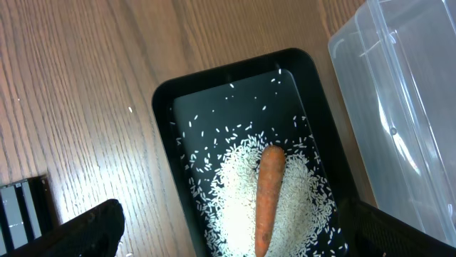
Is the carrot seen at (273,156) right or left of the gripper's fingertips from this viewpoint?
right
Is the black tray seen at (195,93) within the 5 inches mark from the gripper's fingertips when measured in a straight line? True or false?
False.
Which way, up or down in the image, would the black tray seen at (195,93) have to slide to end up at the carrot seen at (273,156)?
down
